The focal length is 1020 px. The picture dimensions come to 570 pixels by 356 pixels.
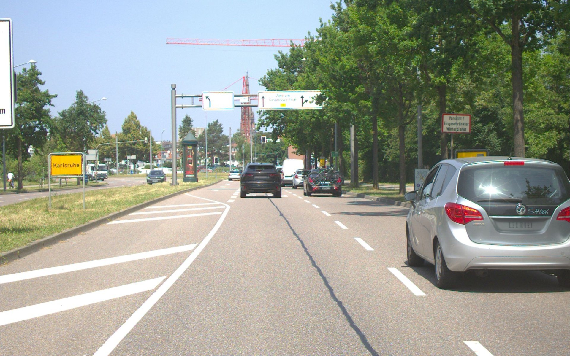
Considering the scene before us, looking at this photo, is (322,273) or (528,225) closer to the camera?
(528,225)

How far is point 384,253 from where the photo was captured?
16548 mm

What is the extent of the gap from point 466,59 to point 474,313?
23665 millimetres

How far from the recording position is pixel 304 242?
18.8 m

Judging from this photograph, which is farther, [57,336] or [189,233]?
[189,233]

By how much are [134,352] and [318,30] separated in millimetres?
70519

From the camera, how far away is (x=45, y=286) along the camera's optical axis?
12117 millimetres

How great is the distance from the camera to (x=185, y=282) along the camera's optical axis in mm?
12631

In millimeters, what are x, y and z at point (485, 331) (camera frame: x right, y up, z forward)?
(1806, -1391, 9058)

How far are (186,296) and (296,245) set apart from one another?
710cm

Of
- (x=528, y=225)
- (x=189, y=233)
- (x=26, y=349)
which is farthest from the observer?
(x=189, y=233)

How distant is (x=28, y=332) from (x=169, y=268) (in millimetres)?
5297

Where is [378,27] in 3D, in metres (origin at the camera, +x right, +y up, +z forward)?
(3.23, 4.94, 34.33)

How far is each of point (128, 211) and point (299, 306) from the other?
18.0 m

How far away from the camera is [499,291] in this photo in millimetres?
11524

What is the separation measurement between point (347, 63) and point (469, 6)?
2683 cm

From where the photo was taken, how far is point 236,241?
62.5ft

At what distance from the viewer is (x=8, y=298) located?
11099 mm

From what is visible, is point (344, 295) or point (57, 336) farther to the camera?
point (344, 295)

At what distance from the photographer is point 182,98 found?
7038 cm

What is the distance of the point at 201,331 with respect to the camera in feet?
29.4

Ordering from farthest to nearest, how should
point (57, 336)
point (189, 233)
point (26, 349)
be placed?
point (189, 233) > point (57, 336) > point (26, 349)

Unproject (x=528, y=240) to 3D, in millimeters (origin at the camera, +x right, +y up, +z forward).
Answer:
(2657, -714, 11007)
